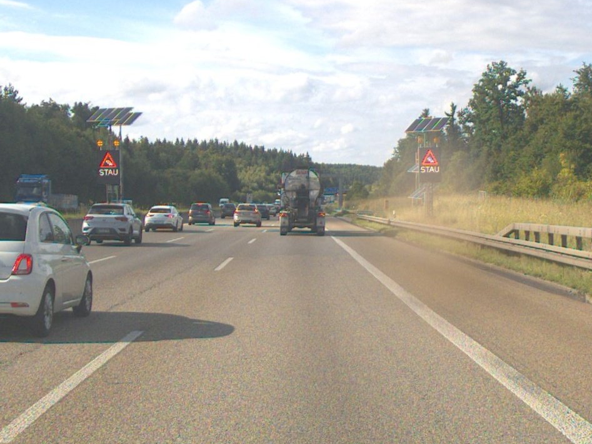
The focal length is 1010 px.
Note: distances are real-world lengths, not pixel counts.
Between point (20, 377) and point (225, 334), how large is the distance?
358 centimetres

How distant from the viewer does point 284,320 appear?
1455 cm

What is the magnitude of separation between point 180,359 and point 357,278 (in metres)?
12.8

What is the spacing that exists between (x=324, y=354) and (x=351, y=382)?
1.84 m

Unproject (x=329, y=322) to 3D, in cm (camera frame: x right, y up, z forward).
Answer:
(46, -134, 1414)

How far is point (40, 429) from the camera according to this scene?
284 inches

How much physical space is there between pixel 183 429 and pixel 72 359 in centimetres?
372

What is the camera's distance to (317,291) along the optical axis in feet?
64.8

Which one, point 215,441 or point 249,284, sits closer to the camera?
point 215,441

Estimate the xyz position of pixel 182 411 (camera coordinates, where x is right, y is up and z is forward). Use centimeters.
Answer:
(-88, -140, 791)

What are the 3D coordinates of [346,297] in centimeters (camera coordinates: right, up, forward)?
(91, -130, 1827)

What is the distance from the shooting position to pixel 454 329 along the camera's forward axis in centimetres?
1335

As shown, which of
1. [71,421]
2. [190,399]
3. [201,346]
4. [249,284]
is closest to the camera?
[71,421]

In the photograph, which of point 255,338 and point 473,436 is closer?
point 473,436

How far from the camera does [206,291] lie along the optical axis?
63.3 feet

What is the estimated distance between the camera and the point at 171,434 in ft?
23.3

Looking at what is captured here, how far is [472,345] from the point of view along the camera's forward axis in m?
11.8

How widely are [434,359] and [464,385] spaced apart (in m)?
1.52

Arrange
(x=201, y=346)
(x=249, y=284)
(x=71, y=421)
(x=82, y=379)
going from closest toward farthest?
1. (x=71, y=421)
2. (x=82, y=379)
3. (x=201, y=346)
4. (x=249, y=284)

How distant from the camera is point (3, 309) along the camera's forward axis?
10.6m

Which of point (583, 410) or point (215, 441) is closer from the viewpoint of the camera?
point (215, 441)

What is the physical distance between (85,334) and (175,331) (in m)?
1.13

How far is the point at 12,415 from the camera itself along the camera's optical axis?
7694mm
